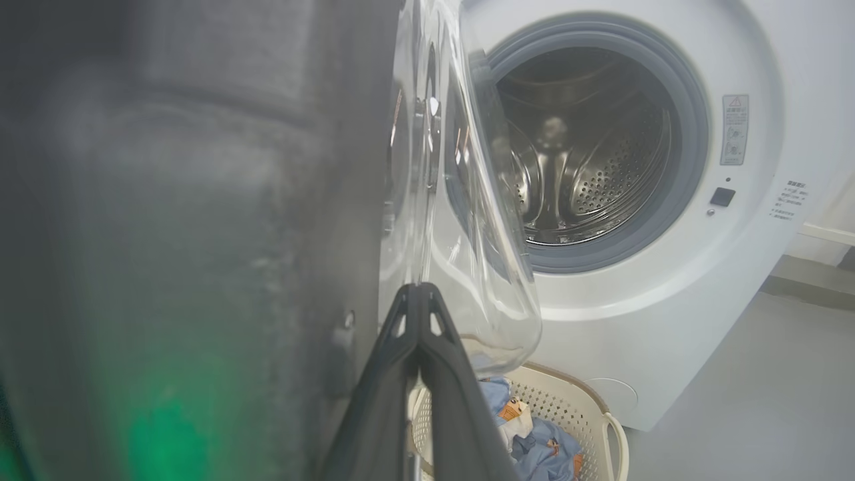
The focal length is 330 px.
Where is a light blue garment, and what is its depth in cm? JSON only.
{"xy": [544, 465], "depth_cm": 45.2}
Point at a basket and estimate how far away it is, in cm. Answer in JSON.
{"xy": [565, 403], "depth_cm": 53.1}
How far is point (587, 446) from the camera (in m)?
0.479
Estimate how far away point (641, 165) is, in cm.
42.4
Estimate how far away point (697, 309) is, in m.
0.444
